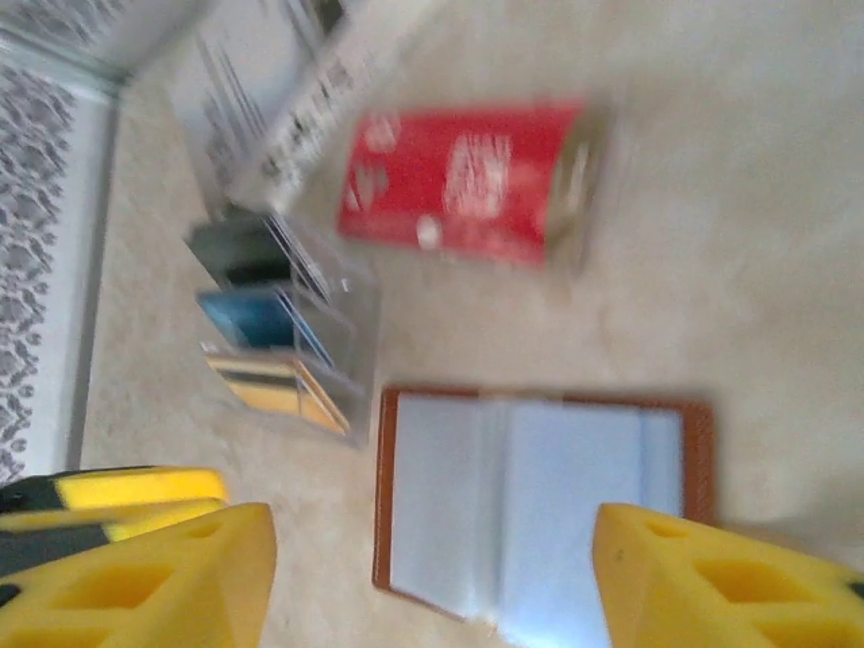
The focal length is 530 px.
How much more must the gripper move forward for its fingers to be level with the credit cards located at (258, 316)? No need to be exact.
8 in.

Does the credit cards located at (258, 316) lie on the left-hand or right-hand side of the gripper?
Left.

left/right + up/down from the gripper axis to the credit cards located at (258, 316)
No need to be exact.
4 in left / 2 in down.

